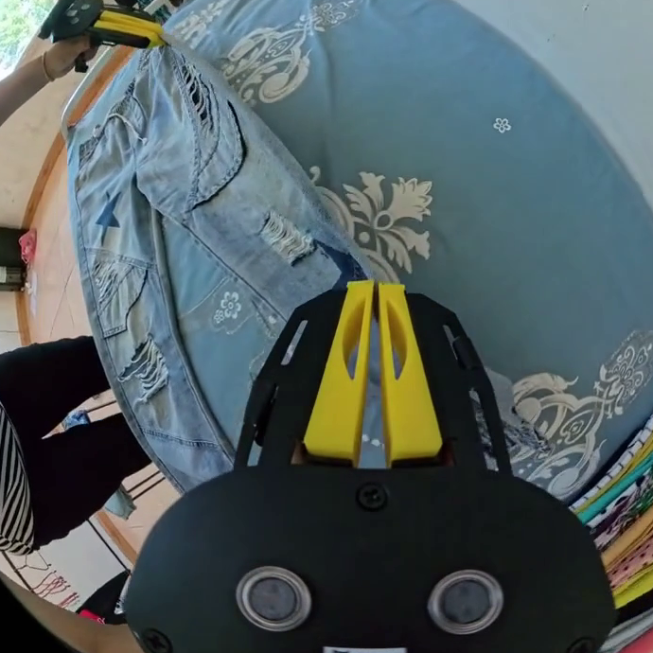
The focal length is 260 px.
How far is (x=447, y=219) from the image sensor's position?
0.810ft

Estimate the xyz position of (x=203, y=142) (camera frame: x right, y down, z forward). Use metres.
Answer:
(-0.194, -0.260, 0.313)

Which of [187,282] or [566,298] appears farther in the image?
[187,282]

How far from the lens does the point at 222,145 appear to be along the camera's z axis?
306 mm

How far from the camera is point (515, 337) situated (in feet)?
0.802

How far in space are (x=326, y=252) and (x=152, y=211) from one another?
0.310 meters

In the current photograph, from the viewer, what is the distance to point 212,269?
0.343 m

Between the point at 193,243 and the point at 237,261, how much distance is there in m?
0.091

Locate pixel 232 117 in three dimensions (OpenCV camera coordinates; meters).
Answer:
(-0.147, -0.286, 0.292)

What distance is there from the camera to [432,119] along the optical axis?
0.750 feet

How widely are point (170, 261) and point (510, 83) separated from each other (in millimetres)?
540

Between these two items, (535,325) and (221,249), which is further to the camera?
(221,249)

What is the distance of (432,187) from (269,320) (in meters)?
0.246

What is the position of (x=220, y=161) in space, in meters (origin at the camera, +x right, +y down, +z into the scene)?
(-0.157, -0.221, 0.311)

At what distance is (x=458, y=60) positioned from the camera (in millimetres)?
197

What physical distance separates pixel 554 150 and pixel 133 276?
0.645m

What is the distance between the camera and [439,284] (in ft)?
0.859

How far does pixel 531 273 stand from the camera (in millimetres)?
227

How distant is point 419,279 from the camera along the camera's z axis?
0.878 feet

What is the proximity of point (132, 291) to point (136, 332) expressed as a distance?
6.8 centimetres
